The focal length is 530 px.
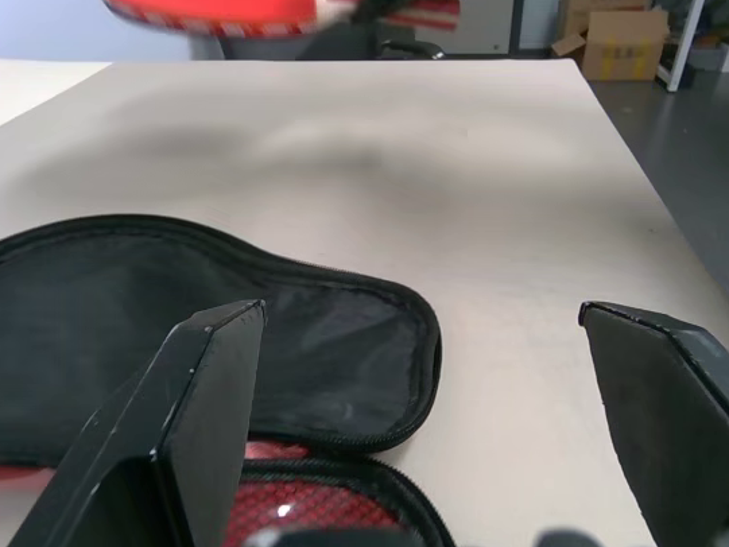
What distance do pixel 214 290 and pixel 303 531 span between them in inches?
9.77

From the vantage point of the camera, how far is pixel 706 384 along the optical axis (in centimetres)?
6.5

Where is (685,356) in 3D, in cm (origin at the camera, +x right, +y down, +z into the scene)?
(4.4, 1.1, 7.0)

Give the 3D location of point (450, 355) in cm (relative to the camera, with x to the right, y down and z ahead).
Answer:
(4.1, 3.9, 25.0)

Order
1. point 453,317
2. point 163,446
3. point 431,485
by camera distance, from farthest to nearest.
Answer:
point 453,317
point 431,485
point 163,446

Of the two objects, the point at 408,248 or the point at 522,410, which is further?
the point at 408,248

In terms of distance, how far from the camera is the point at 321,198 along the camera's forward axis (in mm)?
384

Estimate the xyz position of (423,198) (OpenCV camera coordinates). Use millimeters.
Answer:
(42, -53, 372)

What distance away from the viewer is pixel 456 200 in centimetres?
36.8

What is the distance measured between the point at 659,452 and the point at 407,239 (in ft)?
0.864

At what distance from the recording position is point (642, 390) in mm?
79

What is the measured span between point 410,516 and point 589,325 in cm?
10.4

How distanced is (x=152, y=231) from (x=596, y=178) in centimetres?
30.3

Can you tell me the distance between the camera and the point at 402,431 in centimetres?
20.4

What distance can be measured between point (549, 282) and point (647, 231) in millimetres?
85

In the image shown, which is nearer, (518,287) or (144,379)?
(144,379)

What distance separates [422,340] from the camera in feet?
0.809

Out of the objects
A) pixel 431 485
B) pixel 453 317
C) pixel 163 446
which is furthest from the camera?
pixel 453 317

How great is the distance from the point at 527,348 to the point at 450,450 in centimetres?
7.0

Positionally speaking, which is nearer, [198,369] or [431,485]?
[198,369]

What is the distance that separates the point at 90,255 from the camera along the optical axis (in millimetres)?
306

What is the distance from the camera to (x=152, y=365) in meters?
0.070

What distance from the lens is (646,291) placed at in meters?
0.277
